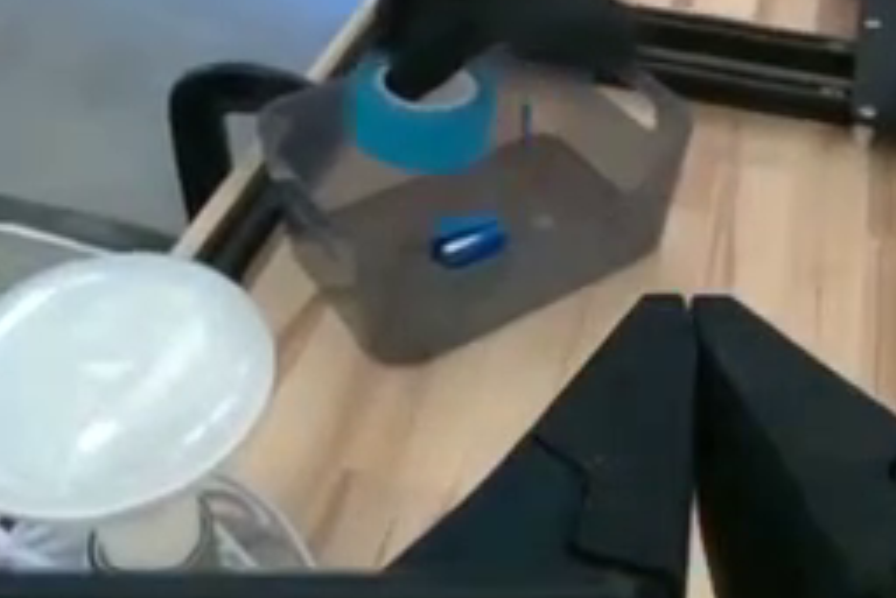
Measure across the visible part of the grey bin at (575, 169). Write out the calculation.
Physical size ≈ 21.3 cm
Edges: (295, 250), (687, 110)
Size in the image = √((687 - 295)² + (250 - 110)²) = 416 px
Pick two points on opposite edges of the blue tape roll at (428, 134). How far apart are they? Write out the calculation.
Physical size ≈ 6.3 cm
Edges: (353, 113), (492, 123)
Size in the image = √((492 - 353)² + (123 - 113)²) = 139 px
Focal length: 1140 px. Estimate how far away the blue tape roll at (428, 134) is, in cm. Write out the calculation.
Depth = focal length × physical size / size in the image = 1140 × 6.3 / 139 = 51.7 cm
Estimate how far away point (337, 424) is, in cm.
51.6
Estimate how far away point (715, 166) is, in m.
0.680
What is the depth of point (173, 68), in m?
2.154
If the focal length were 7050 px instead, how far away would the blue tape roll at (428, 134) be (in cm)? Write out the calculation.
Depth = focal length × physical size / size in the image = 7050 × 6.3 / 139 = 319.5 cm
